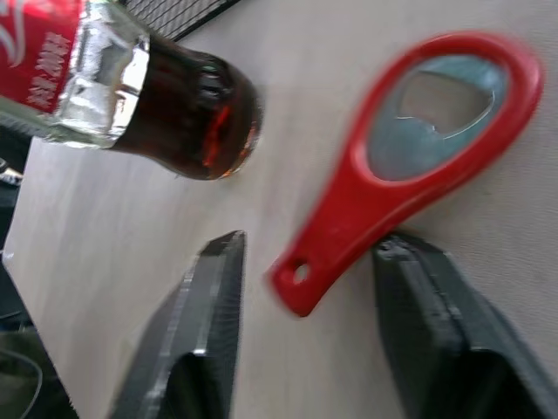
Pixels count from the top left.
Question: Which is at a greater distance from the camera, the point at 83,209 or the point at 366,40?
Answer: the point at 83,209

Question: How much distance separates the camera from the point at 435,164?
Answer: around 0.084 metres

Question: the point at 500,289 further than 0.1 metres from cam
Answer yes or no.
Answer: no

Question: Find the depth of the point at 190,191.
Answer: around 0.178 metres

